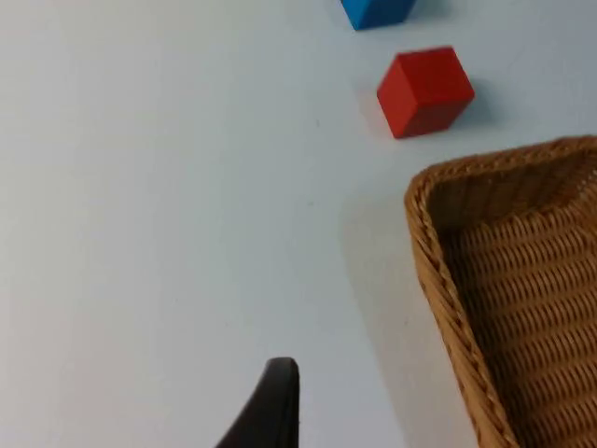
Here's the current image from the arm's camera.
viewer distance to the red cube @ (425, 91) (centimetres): 44
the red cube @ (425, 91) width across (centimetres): 7
